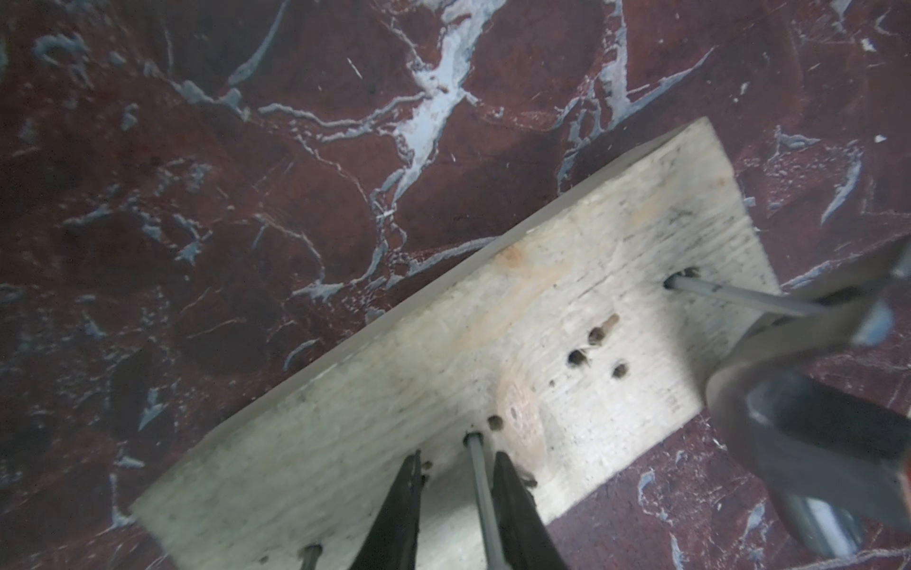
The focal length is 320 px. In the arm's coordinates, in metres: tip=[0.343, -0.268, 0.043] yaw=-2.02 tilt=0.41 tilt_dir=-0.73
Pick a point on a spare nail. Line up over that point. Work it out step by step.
Spare nail: pixel (481, 489)
Spot straight below the gripper: (454, 458)
Gap right in the image ~ 0.006 m
Gap up in the image ~ -0.001 m
Image right, in the arm's axes = (cos(yaw), sin(yaw)) = (cos(-2.02), sin(-2.02)) = (-0.434, -0.901)
Image up, in the arm's axes = (-sin(yaw), cos(yaw)) = (0.901, -0.434)
Move = gap right * image right + gap up * image up = 0.006 * (-0.434, -0.901) + (-0.001) * (0.901, -0.434) = (-0.004, -0.005) m
New position = tip + move = (0.343, -0.268) + (-0.004, -0.005) = (0.339, -0.273) m
Distance to move = sqrt((-0.004)**2 + (-0.005)**2) = 0.006 m
Already lined up (within 0.02 m)? 0.006 < 0.02, so yes
